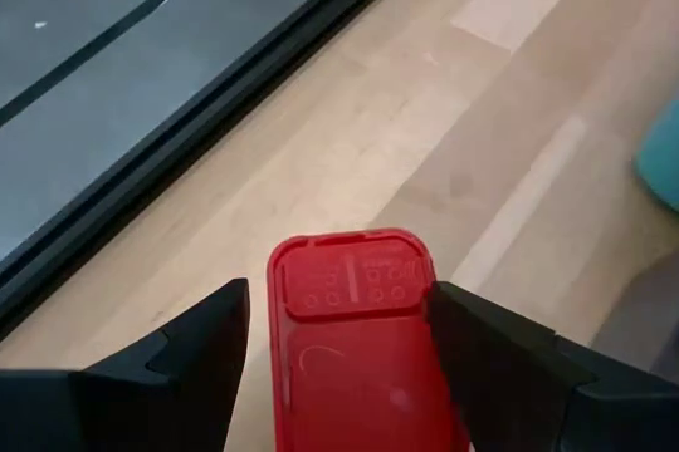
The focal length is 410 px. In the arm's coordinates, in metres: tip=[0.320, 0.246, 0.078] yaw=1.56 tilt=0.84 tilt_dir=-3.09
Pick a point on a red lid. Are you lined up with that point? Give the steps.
Red lid: pixel (360, 389)
Where the gripper would land if lowered vertically: (330, 303)
Error right in the image: about 0.006 m
Error up in the image: about -0.022 m
Image right, in the arm's axes = (cos(yaw), sin(yaw)) = (cos(1.56), sin(1.56)) = (0.011, 1.000)
Image up, in the arm's axes = (-sin(yaw), cos(yaw)) = (-1.000, 0.011)
Move = error right * image right + error up * image up = 0.006 * (0.011, 1.000) + (-0.022) * (-1.000, 0.011) = (0.022, 0.006) m
New position = tip + move = (0.320, 0.246) + (0.022, 0.006) = (0.342, 0.252) m
Distance to move = sqrt(0.022^2 + 0.006^2) = 0.023 m
Lined up (within 0.02 m)? 0.023 >= 0.02, so no
